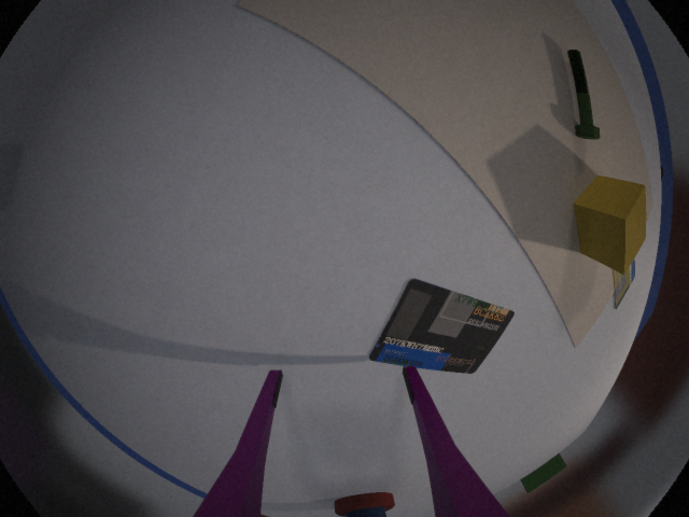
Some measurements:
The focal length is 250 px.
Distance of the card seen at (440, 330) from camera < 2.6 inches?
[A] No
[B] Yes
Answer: A
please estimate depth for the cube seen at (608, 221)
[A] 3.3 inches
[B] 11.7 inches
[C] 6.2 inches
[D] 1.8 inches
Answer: A
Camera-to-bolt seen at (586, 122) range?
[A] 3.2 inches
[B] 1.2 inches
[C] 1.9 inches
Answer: A
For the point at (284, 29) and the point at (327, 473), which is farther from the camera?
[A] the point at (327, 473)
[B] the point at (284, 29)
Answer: A
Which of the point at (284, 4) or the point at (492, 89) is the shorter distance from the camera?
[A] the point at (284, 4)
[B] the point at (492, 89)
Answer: A
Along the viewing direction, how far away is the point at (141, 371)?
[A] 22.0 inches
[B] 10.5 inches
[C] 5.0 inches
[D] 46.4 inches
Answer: C
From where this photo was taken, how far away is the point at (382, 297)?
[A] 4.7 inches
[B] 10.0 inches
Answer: A
